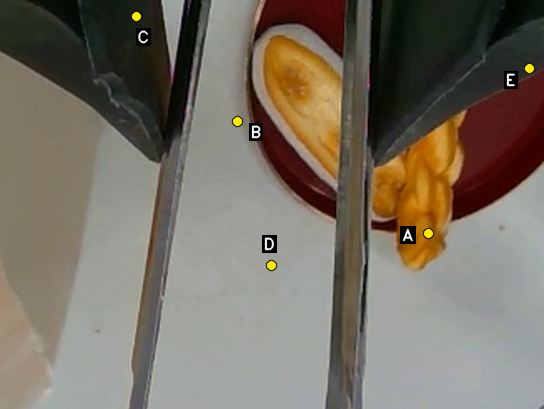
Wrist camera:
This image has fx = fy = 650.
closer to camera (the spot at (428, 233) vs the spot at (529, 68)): The spot at (529, 68)
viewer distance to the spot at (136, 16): 0.100m
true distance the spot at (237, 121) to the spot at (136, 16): 0.456m
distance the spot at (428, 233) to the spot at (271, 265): 0.156m
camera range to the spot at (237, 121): 0.554m
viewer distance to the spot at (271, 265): 0.628m
